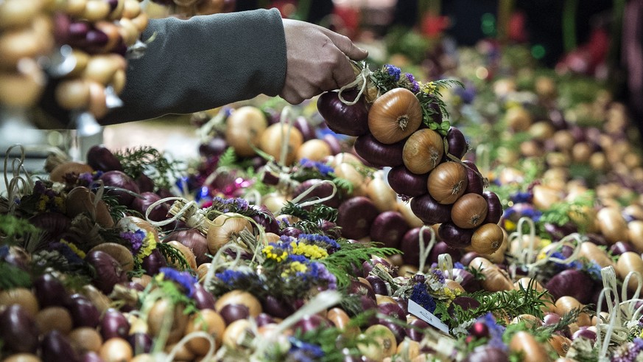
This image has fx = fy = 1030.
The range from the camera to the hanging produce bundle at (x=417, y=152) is 1.112 metres.
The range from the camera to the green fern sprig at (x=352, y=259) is 1.066 metres.
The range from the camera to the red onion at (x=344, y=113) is 1.126 metres.
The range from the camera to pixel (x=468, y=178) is 1.138 metres.
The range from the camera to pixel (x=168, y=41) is 1.071 metres.
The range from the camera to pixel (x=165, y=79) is 1.074 metres.
